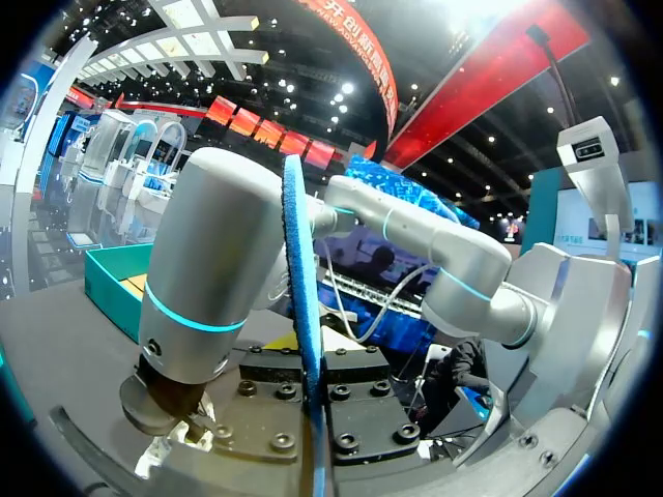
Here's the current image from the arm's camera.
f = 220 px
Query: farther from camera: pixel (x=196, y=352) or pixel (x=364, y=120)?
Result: pixel (x=364, y=120)
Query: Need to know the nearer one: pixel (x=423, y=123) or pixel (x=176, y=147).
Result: pixel (x=423, y=123)
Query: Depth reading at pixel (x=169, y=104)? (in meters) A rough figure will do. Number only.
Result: 5.0
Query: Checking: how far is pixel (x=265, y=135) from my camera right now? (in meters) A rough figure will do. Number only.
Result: 6.0
